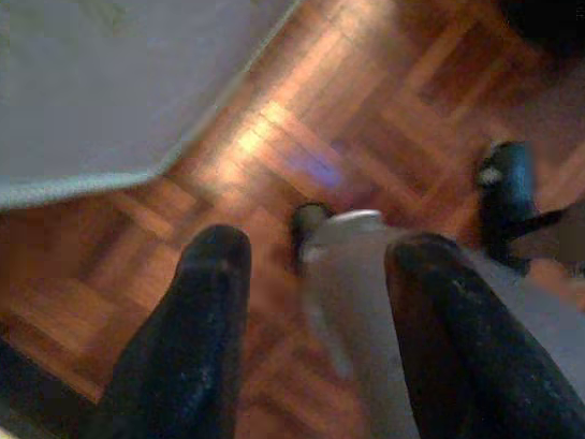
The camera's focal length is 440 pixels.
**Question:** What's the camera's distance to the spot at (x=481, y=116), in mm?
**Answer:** The camera is 622 millimetres from the spot at (x=481, y=116).

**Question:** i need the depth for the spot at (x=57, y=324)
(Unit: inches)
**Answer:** About 24.9 inches from the camera.

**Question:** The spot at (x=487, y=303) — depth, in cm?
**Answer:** 6.9 centimetres.

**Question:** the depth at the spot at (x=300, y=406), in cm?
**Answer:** It's 66.0 centimetres away.

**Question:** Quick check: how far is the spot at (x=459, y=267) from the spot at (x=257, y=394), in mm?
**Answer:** They're about 641 millimetres apart.

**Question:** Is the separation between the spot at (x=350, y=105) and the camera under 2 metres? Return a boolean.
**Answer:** True

